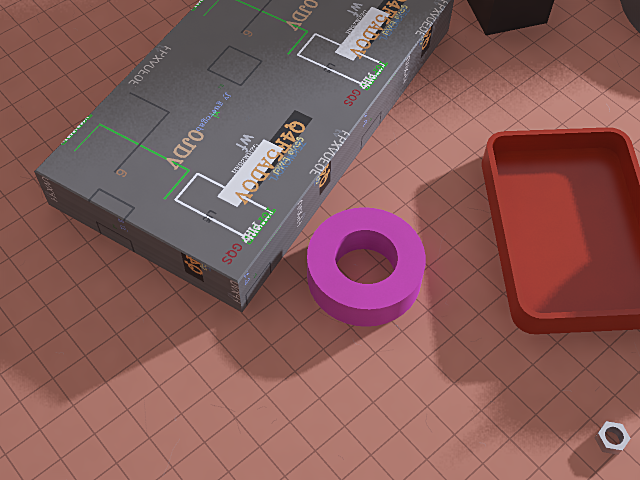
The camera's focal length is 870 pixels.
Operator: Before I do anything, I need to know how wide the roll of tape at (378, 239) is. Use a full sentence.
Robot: The true width of the roll of tape at (378, 239) is 59 millimeters.
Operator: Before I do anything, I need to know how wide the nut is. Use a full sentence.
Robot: The true width of the nut is 13 millimeters.
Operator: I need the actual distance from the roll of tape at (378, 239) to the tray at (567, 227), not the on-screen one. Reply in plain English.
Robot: Straight-line distance, the roll of tape at (378, 239) to the tray at (567, 227): 105 millimeters.
